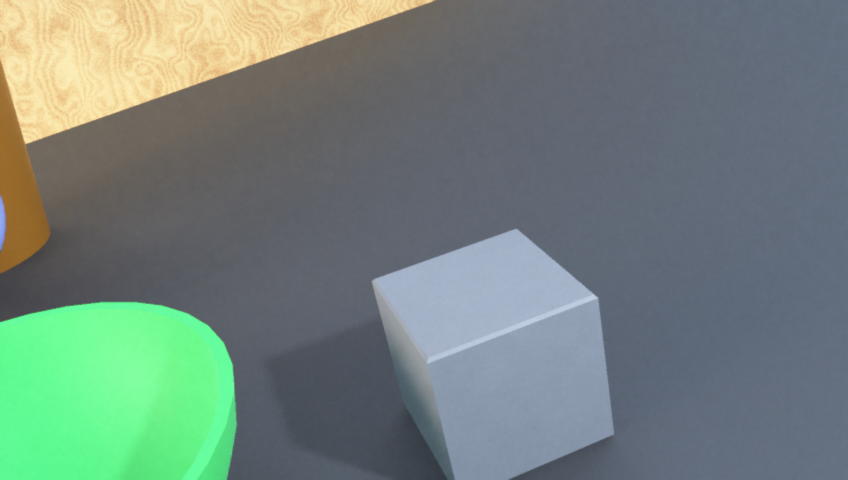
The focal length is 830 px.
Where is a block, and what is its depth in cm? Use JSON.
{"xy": [497, 357], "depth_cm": 17.2}
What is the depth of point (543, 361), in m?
0.18
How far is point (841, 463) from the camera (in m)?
0.17
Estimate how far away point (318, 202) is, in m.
0.35
